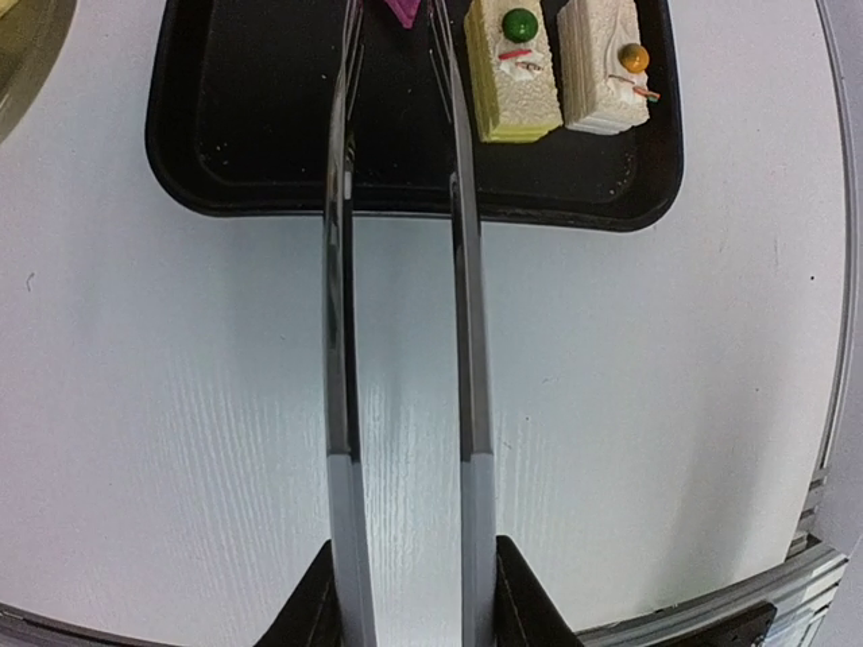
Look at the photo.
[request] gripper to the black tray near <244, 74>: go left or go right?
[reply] left
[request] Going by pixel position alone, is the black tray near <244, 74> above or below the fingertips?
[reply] above
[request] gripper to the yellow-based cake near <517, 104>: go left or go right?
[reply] right
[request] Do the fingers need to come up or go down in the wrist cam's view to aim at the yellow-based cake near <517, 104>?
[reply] up
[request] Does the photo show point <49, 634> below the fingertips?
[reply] yes
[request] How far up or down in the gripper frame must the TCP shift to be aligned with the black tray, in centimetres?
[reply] up by 11.0 centimetres
